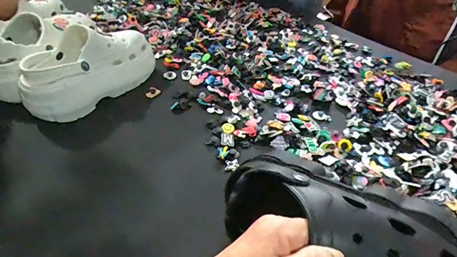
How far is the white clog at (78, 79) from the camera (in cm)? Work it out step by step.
Edges: (21, 102), (142, 34)
True size: about 24.1 cm
Size in pixels = sqrt((142 - 21)^2 + (102 - 34)^2) = 139 px
Focal length: about 300 px
Distance = focal length * true size / size in pixels = 300 * 24.1 / 139 = 52.0 cm
